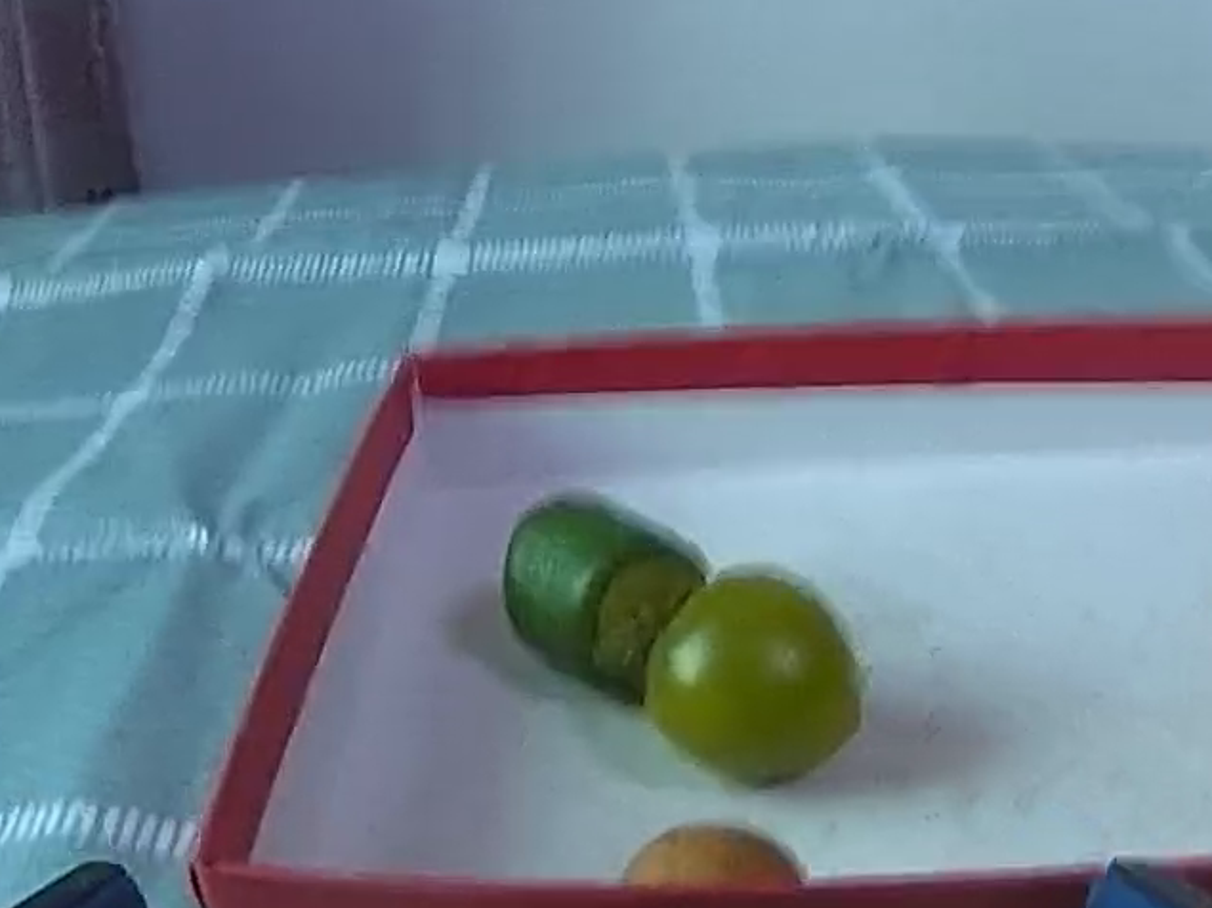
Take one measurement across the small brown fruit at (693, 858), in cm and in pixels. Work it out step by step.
True size ≈ 2.2 cm
Opposite edges: (630, 858), (793, 858)
Size in pixels = 793 - 630 = 163 px
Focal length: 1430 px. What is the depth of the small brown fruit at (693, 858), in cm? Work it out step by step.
Depth = focal length · true size / size in pixels = 1430 · 2.2 / 163 = 19.3 cm
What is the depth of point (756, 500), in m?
0.328
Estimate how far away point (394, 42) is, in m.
1.224
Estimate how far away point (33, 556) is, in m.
0.328
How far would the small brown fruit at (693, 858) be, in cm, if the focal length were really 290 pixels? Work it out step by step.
Depth = focal length · true size / size in pixels = 290 · 2.2 / 163 = 3.9 cm
